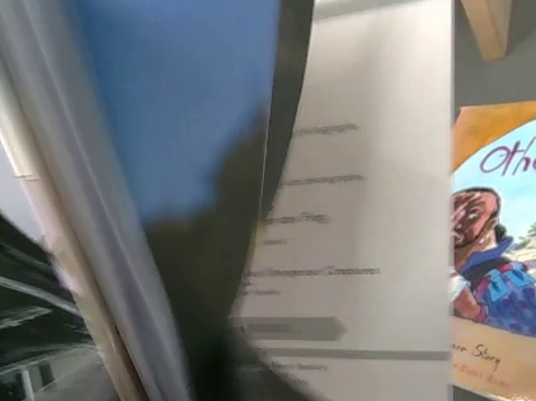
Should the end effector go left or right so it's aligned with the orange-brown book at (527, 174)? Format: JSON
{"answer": "right"}
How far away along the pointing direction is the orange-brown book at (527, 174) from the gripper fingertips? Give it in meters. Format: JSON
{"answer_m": 0.164}
